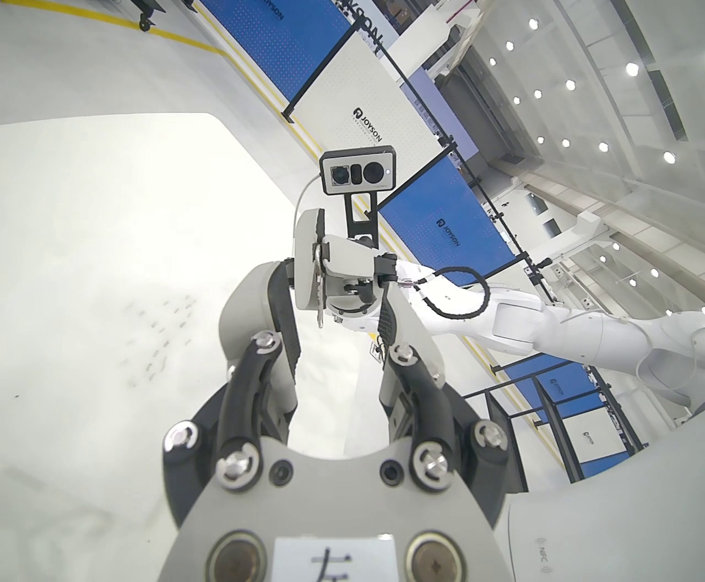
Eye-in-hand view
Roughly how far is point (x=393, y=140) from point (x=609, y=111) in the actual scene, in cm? 410.7 centimetres
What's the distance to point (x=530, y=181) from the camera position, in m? 5.707 metres
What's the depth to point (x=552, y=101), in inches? 182.9 inches
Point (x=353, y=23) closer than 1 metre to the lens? No
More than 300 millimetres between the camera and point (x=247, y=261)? Yes
